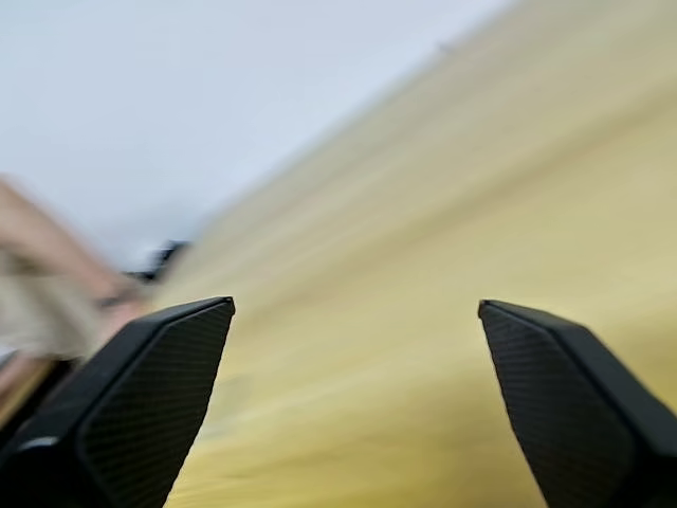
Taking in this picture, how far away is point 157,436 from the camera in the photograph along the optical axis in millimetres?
63

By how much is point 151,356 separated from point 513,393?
8.3cm

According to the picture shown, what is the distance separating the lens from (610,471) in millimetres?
49

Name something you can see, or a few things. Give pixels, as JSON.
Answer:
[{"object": "table", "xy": [423, 211]}]

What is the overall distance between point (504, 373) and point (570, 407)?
2.8cm

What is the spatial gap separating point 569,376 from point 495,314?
0.033 metres

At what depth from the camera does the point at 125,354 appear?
2.34 inches

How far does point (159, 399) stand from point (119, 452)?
1.2 cm

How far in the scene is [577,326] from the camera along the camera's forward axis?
6.9 cm

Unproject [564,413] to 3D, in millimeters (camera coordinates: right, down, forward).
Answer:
(42, 26, 61)

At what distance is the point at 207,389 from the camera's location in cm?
8.5

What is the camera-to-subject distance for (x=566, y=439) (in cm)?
6.0

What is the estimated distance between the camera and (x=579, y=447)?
0.186 ft

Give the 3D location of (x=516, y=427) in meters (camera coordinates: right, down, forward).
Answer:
(0.043, 0.038, 0.080)

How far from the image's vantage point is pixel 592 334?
6.7cm
